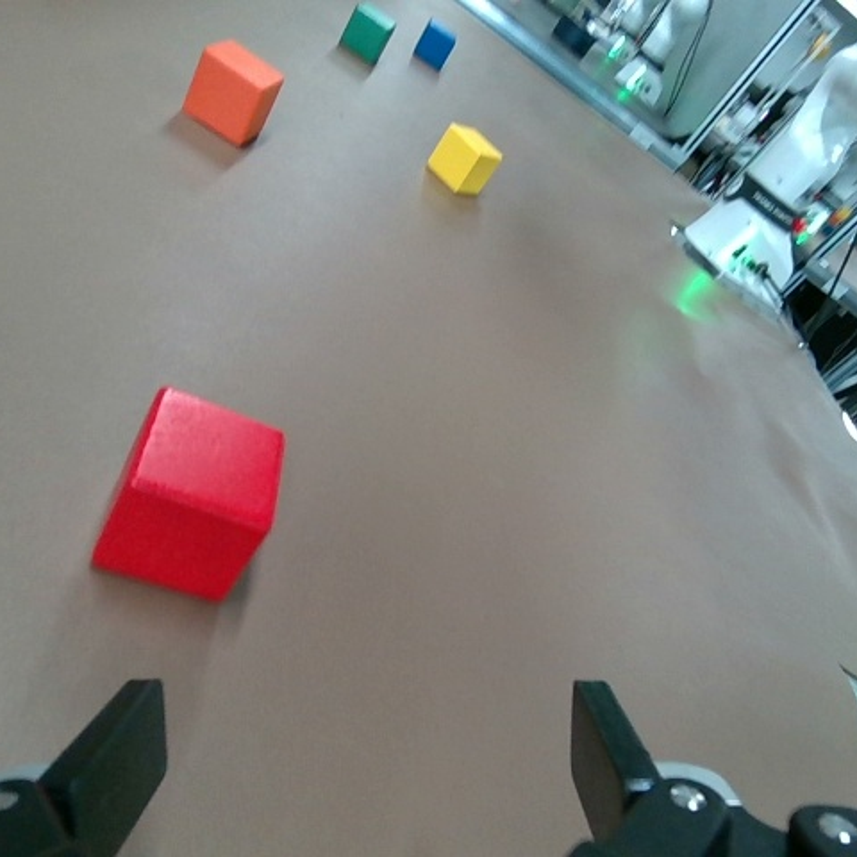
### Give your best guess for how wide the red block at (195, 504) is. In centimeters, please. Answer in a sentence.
The real width of the red block at (195, 504) is roughly 5.0 centimeters.

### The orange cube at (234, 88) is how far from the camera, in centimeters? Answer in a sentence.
The orange cube at (234, 88) lies at roughly 49.7 centimeters from the camera.

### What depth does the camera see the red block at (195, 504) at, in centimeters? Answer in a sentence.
From the lens, the red block at (195, 504) is about 22.5 centimeters away.

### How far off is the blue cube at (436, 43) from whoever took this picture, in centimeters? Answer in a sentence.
Looking through the camera, the blue cube at (436, 43) is about 107.5 centimeters away.

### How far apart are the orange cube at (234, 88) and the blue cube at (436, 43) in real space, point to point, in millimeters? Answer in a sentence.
Going straight from the orange cube at (234, 88) to the blue cube at (436, 43) covers 702 millimeters.

